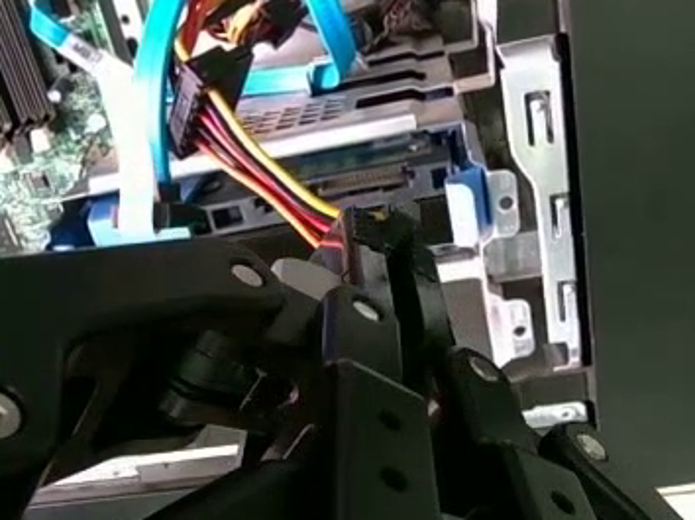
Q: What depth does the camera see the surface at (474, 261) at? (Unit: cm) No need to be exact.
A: 20cm
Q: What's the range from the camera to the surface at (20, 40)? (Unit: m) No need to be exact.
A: 0.31m
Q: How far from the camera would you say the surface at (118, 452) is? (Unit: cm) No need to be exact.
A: 10cm
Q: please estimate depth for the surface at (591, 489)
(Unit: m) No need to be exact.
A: 0.11m
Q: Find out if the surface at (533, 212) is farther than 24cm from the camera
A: No
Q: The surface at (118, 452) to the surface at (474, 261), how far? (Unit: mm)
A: 122mm
